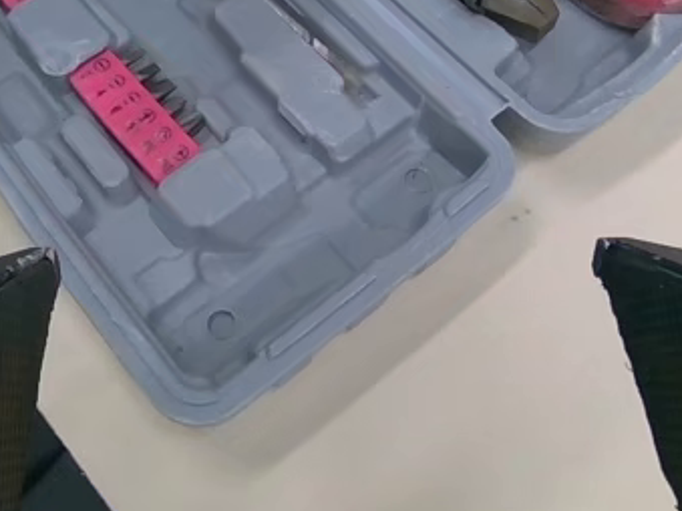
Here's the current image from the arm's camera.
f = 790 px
**Question:** Report the depth value at the point at (371, 157). Report lengths in millimetres.
**Answer:** The camera sees the point at (371, 157) at a depth of 230 mm.

**Question:** Quick check: how far is the point at (272, 260) from the point at (234, 119) (millimetres)?
**Answer:** The distance of the point at (272, 260) from the point at (234, 119) is about 45 mm.

**Question:** how far is the point at (334, 119) from the point at (664, 423) in real life
Report lengths in millimetres.
**Answer:** Measured in 3D, the distance from the point at (664, 423) to the point at (334, 119) is 152 mm.

